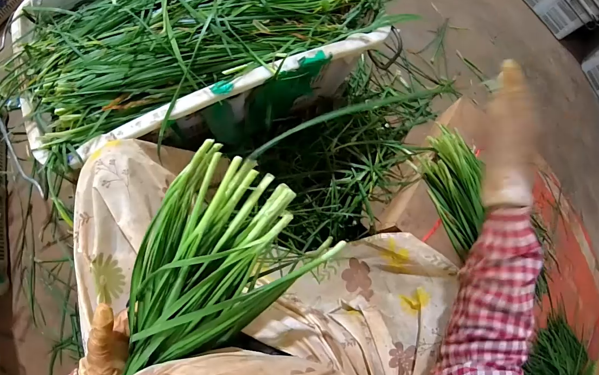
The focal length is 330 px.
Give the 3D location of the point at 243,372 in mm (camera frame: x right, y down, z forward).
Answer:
(-39, 144, 229)

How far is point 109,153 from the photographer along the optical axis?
0.377 metres

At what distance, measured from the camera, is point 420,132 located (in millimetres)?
788

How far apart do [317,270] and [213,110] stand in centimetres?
37.3

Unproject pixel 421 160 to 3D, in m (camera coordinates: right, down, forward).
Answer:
(0.230, -0.056, 0.598)

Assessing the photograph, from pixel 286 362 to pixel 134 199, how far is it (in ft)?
0.845

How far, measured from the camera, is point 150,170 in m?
0.396

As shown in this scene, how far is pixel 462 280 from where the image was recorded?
33.9cm

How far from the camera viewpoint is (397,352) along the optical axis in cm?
42.7

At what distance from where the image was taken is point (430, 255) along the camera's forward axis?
52.2 cm

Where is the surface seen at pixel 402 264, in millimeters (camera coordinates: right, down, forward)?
(186, 127, 560)

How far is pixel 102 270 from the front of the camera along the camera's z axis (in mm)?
353

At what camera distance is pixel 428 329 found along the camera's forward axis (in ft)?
1.356

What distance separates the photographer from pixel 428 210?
58.3cm
